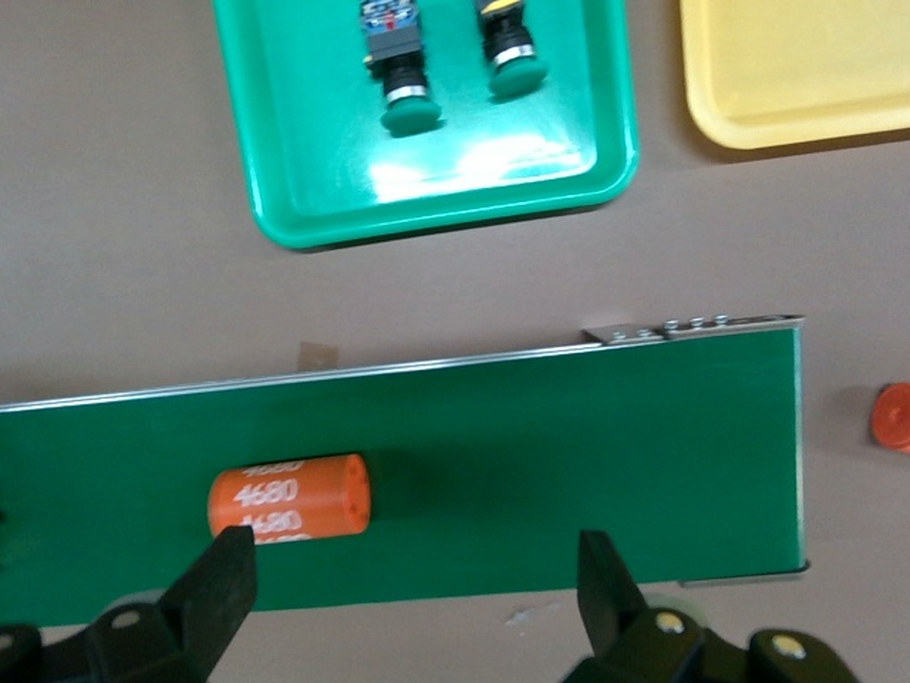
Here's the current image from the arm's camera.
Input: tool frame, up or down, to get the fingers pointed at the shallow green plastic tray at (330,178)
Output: up
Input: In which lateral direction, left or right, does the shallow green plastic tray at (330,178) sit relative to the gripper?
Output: left
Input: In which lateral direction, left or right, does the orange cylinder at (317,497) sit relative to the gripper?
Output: left
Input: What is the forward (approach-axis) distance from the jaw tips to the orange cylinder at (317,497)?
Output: about 13.5 cm
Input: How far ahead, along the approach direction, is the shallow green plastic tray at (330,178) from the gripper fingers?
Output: about 23.4 cm
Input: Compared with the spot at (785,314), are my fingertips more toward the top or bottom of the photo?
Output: bottom
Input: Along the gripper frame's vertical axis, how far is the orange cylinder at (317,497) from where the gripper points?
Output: down 4.0 cm
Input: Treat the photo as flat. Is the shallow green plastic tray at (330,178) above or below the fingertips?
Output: above
